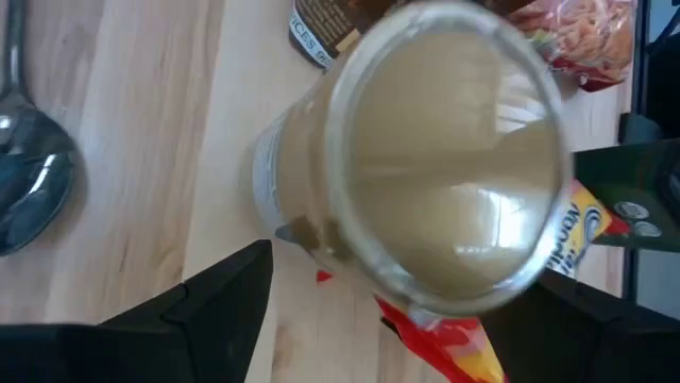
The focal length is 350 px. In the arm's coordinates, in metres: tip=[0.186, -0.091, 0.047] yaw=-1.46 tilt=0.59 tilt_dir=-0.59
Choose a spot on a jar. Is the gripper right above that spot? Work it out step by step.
Jar: pixel (425, 160)
Spot straight below the gripper: (313, 244)
Error right in the image ≈ -0.015 m (as if seen from straight overhead; perspective puts the point's pixel right of the landing spot)
Error up in the image ≈ 0.022 m
Image right, in the arm's axes = (cos(yaw), sin(yaw)) = (cos(-1.46), sin(-1.46)) = (0.111, -0.994)
Image up, in the arm's axes = (-sin(yaw), cos(yaw)) = (0.994, 0.111)
Move = error right × image right + error up × image up = -0.015 × (0.111, -0.994) + 0.022 × (0.994, 0.111) = (0.020, 0.017) m
Goal = tip + move = (0.186, -0.091) + (0.020, 0.017) = (0.206, -0.074) m
Distance to move = √(0.020² + 0.017²) = 0.026 m
Lined up (within 0.02 m)? 0.026 ≥ 0.02, so no
